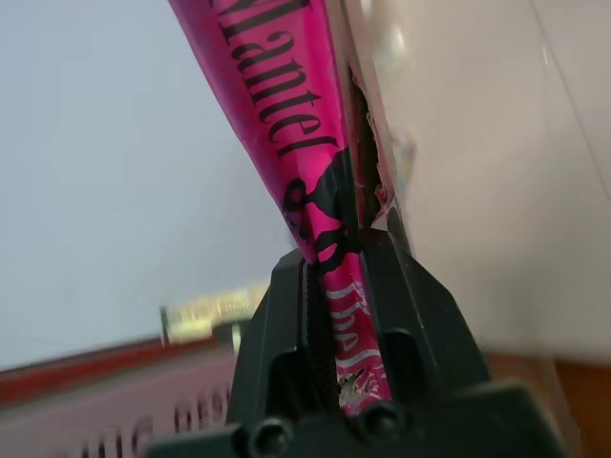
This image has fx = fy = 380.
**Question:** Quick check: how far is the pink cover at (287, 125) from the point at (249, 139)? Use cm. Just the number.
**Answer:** 0.7

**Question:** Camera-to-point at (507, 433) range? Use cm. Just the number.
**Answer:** 4.4

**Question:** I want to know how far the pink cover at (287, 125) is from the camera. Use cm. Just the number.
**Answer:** 6.6

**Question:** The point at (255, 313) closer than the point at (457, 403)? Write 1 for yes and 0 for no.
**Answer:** 0

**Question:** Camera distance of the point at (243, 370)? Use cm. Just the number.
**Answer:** 6.4

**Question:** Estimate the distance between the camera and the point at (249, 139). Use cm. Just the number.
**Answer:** 6.7

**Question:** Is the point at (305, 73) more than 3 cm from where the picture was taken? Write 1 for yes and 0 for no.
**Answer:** 1

